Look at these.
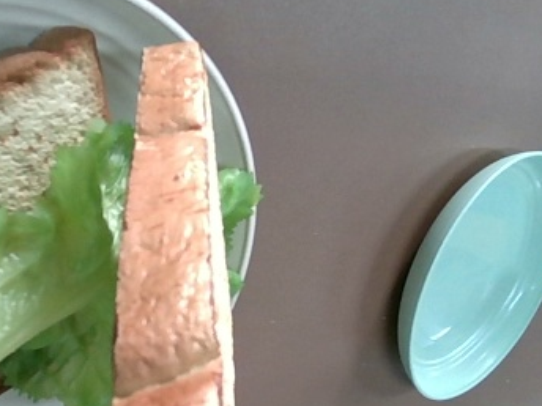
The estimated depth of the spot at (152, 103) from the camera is 155 millimetres.
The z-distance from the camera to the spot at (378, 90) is 338 millimetres.
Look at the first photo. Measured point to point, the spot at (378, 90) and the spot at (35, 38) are 192 millimetres apart.
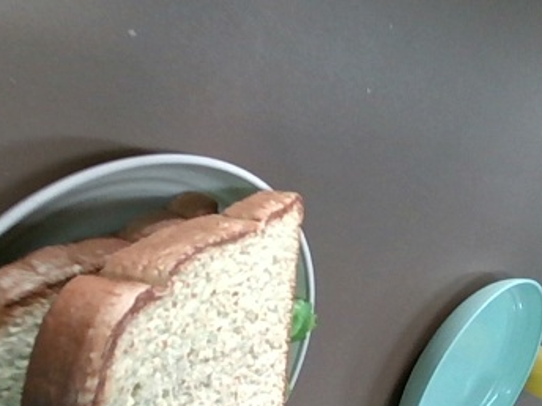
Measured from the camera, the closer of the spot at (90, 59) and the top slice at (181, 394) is the top slice at (181, 394).
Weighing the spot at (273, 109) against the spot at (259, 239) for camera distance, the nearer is the spot at (259, 239).
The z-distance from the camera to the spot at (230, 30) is 254 millimetres.
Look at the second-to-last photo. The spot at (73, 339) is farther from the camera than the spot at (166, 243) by 86 millimetres.
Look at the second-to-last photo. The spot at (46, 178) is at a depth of 195 millimetres.
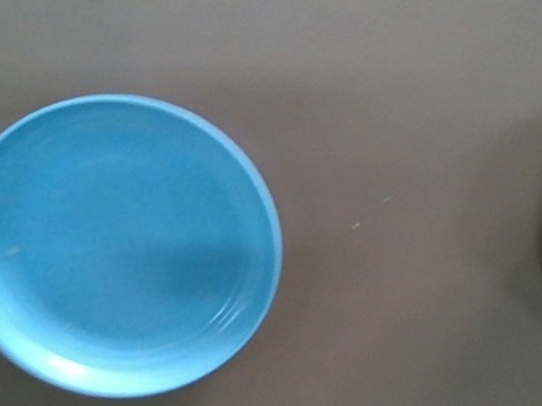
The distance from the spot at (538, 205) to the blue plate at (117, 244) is 288 millimetres.
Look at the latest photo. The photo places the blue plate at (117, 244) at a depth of 388 millimetres.
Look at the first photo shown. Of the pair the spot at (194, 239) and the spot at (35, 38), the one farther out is the spot at (35, 38).
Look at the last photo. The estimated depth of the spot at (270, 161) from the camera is 394 millimetres.
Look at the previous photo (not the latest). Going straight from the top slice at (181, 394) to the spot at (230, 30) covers 150 millimetres.
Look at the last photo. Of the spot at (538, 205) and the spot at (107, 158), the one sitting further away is the spot at (538, 205).
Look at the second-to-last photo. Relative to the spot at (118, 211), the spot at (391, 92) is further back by 106 millimetres.
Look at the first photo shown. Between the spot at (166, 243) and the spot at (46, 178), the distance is 88 millimetres.
